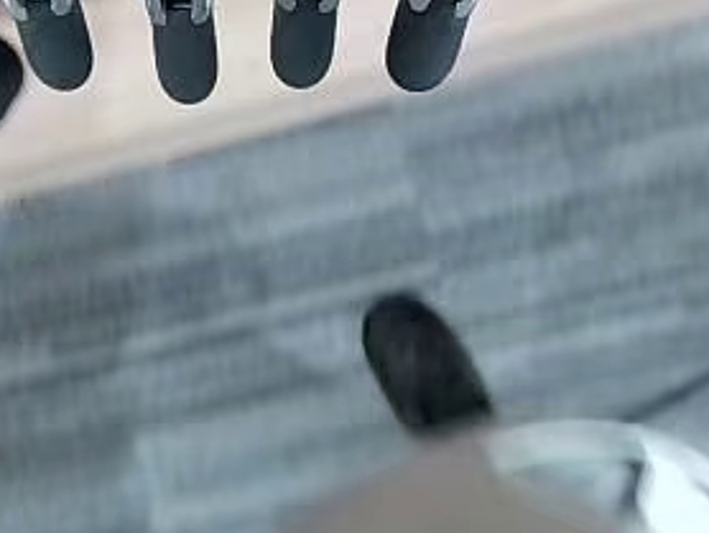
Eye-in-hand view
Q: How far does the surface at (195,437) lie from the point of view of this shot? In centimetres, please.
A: Approximately 58.1 centimetres.
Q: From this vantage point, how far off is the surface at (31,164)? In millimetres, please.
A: About 542 millimetres.
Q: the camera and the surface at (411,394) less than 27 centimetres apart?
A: no
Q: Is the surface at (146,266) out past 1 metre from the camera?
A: no
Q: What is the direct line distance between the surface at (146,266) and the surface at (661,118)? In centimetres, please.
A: approx 39.5 centimetres
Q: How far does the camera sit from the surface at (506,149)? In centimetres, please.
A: Looks like 64.5 centimetres.
